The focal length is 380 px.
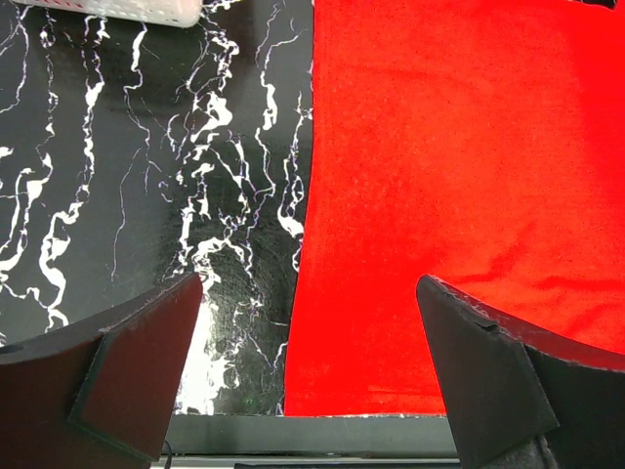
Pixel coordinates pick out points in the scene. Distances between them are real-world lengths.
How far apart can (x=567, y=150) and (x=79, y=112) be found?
1.698 ft

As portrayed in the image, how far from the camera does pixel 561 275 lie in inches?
15.25

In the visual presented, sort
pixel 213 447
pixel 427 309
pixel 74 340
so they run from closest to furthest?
pixel 74 340 → pixel 427 309 → pixel 213 447

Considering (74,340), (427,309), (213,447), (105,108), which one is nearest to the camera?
(74,340)

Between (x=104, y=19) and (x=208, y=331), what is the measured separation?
34.4 centimetres

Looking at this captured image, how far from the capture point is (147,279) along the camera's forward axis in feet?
1.148

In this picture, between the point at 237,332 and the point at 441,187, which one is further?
the point at 441,187

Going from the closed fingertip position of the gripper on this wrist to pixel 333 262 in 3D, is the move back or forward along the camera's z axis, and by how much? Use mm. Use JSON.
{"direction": "forward", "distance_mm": 218}

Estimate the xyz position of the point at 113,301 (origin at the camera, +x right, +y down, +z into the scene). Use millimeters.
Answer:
(-182, 58, 343)

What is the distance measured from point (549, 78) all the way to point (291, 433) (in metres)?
0.474

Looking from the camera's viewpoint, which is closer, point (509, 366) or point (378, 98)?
point (509, 366)

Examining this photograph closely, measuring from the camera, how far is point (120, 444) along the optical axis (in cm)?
9.0

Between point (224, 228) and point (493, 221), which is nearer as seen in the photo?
point (224, 228)

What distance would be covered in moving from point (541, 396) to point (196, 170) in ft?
1.166

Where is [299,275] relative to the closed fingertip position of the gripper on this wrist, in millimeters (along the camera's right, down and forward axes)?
(-12, 16, 215)

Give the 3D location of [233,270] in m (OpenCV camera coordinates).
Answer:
(-0.076, 0.030, 0.360)

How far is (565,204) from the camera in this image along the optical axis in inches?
15.91

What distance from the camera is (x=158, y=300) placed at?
112mm

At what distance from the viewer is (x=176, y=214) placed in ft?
1.195

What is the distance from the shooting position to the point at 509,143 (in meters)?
0.413

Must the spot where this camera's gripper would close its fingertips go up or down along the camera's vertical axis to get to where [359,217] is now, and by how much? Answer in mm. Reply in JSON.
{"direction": "up", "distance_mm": 40}

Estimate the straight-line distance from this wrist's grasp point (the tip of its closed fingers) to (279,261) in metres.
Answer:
0.219

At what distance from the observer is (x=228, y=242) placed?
36.4 cm

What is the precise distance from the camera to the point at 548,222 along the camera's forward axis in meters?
0.398

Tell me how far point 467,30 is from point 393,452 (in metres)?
0.460

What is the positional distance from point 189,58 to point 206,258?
214 millimetres

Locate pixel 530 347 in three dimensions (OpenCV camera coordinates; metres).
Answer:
(0.046, 0.023, 0.080)
